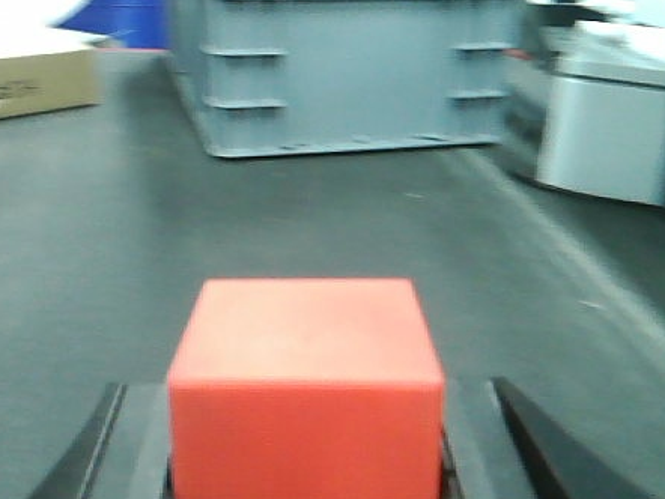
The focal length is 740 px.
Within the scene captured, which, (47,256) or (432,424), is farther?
(47,256)

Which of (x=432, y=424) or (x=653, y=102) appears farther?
(x=653, y=102)

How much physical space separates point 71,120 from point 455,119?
0.543 meters

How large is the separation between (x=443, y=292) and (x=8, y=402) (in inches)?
14.71

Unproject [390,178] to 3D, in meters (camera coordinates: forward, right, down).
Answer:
(0.923, 0.071, -0.089)

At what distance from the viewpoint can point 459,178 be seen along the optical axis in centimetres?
93.3

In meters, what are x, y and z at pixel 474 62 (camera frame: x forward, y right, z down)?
(0.975, 0.185, -0.245)

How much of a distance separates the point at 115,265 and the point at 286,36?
0.367m

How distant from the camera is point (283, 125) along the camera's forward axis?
0.942m

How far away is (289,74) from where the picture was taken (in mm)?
914

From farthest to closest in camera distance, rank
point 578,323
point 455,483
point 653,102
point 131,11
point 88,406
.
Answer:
point 131,11
point 653,102
point 578,323
point 88,406
point 455,483

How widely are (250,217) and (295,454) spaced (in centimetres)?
72.6

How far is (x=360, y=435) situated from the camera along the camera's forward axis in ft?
0.299

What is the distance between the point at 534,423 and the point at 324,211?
0.734 metres

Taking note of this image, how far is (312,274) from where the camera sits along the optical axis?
0.701 m

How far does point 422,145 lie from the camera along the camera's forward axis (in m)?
1.006

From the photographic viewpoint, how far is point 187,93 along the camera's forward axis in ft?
3.806

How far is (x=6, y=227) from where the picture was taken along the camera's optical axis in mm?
751

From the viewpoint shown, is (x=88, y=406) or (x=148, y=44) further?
(x=148, y=44)

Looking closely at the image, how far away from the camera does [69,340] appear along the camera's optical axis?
585 millimetres

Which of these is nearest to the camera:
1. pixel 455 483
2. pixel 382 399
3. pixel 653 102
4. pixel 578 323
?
pixel 382 399

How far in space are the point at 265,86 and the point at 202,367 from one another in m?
0.854

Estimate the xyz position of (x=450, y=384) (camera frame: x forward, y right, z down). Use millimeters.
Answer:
(131, 20, 23)
